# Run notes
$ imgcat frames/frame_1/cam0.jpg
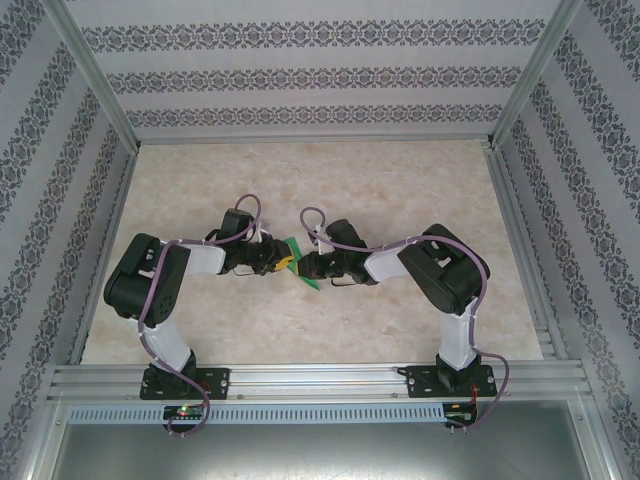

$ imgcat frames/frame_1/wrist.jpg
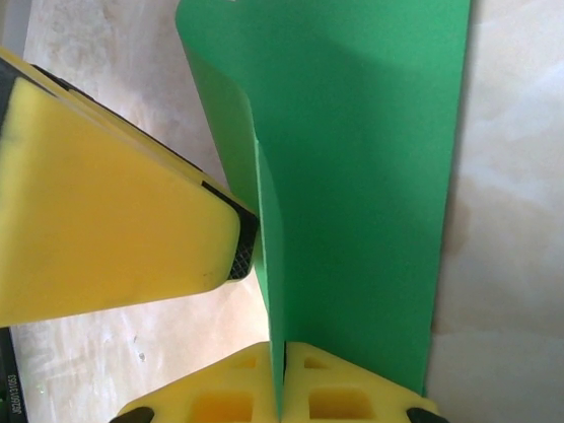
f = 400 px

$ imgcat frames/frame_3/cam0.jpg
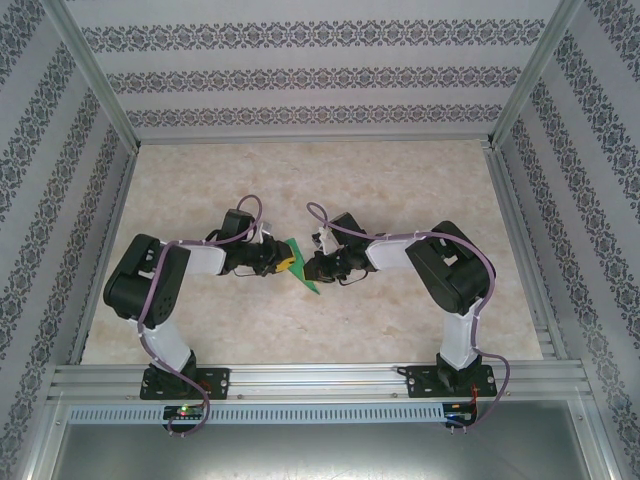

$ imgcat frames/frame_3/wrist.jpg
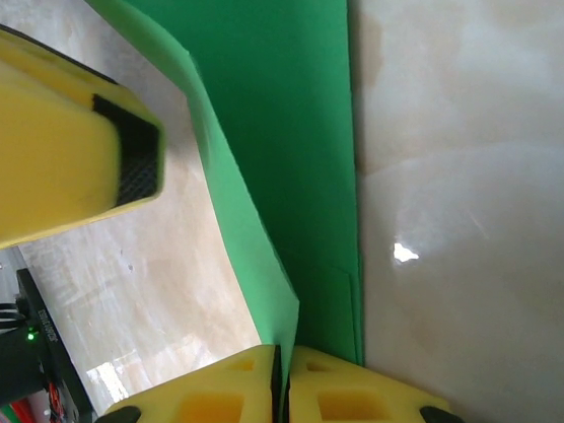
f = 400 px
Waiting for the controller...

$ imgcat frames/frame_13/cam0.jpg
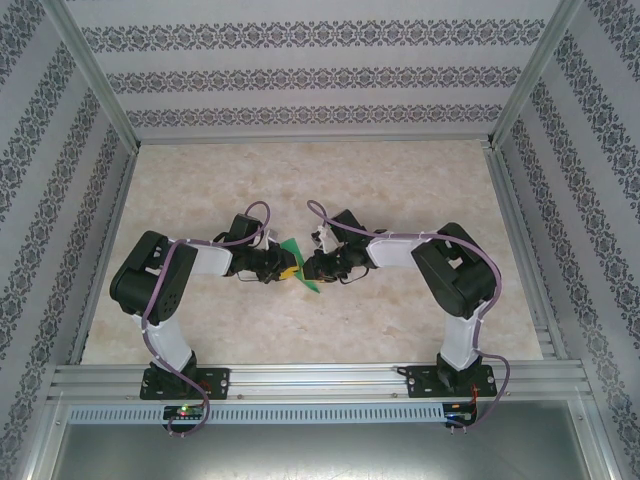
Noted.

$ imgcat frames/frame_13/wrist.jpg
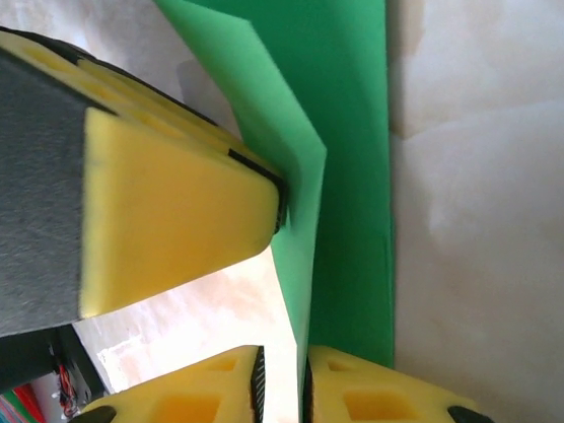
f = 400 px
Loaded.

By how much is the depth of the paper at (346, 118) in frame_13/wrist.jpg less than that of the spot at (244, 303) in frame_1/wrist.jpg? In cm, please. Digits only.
3.6

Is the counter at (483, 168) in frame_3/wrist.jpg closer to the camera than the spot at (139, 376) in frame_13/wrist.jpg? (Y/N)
Y.

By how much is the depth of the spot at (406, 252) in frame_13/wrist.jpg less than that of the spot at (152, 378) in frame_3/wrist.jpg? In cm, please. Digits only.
9.9

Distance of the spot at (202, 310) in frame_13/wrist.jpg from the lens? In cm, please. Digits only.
15.6

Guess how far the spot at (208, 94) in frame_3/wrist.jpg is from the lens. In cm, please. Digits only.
9.2

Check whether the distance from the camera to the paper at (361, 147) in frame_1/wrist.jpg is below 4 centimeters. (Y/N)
N.

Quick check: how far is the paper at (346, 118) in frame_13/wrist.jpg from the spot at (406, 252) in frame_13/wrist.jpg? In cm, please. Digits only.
3.1

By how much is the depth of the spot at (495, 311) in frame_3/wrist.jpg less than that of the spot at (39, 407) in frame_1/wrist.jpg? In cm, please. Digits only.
23.0

